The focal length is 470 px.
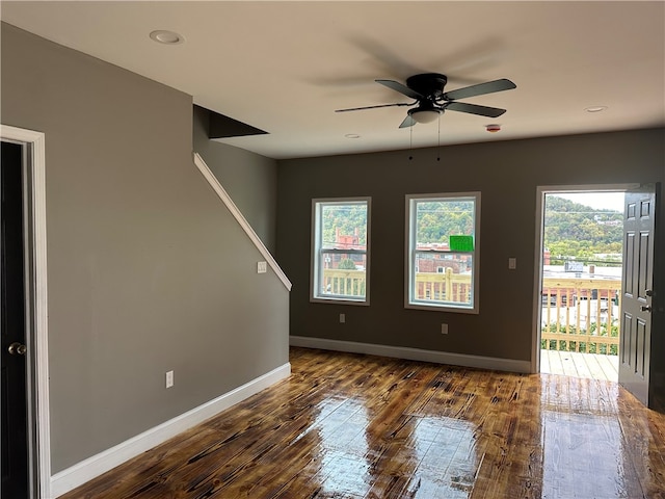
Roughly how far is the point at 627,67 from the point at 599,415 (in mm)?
2753

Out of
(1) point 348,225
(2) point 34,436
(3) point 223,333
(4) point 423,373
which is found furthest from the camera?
(1) point 348,225

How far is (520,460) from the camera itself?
122 inches

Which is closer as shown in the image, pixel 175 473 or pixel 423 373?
pixel 175 473

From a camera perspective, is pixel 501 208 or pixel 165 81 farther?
pixel 501 208

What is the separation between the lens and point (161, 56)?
111 inches

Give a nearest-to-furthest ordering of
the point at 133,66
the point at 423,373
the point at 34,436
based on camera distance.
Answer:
1. the point at 34,436
2. the point at 133,66
3. the point at 423,373

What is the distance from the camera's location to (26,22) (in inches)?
92.4

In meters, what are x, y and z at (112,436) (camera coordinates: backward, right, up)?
(-2.97, -1.40, -1.19)

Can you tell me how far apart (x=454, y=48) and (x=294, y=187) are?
396 centimetres

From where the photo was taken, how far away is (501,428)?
3.62 m

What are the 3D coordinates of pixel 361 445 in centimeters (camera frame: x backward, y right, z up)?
(-331, 20, -139)

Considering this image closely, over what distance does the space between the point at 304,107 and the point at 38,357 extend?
2.61 meters

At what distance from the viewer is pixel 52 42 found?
8.44ft

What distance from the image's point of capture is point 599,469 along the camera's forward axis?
2.98 metres

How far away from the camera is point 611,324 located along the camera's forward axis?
6109 millimetres

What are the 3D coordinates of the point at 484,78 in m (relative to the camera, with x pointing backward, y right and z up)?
(-3.14, 1.02, 1.15)

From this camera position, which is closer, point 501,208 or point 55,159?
point 55,159

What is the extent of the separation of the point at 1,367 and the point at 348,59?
2.57 m

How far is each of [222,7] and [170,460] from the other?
8.95 ft

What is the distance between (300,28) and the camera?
2406 mm

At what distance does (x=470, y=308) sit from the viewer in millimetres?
5430

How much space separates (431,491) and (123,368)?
2.07 meters
